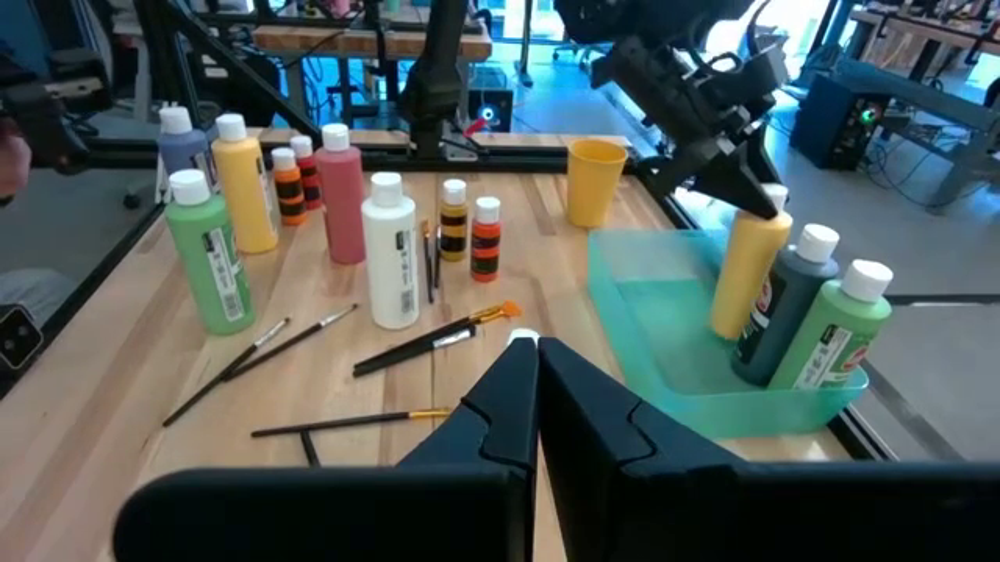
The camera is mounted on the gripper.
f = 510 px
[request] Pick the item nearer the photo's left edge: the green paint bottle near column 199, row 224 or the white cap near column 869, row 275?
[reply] the green paint bottle
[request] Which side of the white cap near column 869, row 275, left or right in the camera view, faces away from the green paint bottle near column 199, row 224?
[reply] right
